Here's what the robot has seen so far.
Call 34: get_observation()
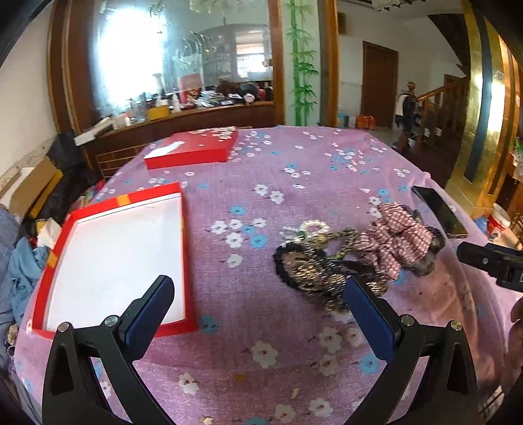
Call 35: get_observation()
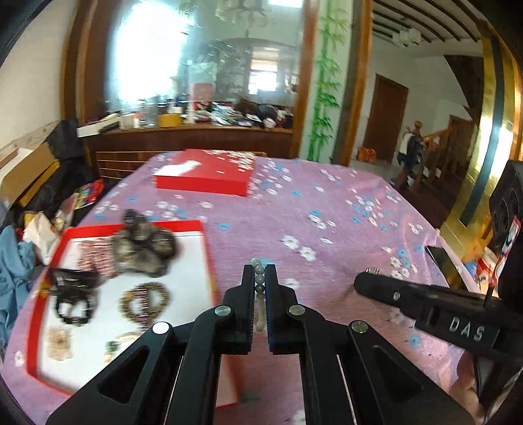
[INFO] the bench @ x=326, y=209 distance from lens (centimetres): 45.1
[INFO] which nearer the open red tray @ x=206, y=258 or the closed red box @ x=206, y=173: open red tray
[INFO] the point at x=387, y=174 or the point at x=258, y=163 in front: point at x=258, y=163
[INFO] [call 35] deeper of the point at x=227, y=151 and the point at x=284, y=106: point at x=284, y=106
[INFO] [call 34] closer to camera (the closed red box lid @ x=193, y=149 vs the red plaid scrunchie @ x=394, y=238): red plaid scrunchie
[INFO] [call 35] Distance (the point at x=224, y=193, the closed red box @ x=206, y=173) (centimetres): 7.1
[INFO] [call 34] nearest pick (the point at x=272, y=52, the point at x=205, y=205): point at x=205, y=205
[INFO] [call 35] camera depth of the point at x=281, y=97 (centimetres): 83.6
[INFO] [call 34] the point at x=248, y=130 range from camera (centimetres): 67.9
